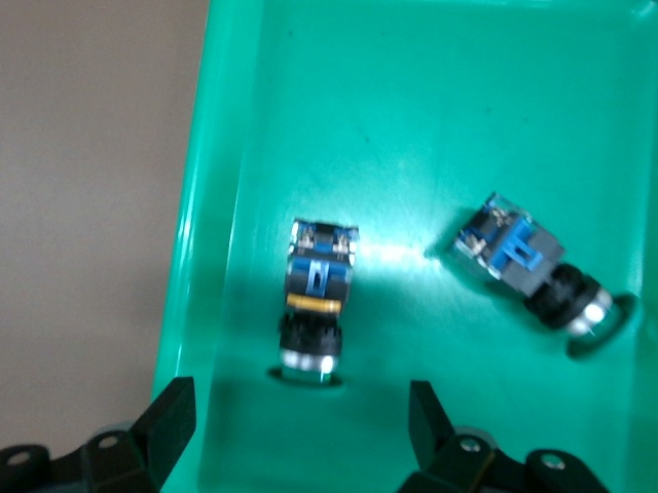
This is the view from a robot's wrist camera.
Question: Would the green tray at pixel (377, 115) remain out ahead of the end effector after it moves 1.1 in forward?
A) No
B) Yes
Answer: B

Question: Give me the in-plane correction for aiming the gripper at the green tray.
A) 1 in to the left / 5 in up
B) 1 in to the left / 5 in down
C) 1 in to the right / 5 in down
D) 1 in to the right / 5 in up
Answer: D

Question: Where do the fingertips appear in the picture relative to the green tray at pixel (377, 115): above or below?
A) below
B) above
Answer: A

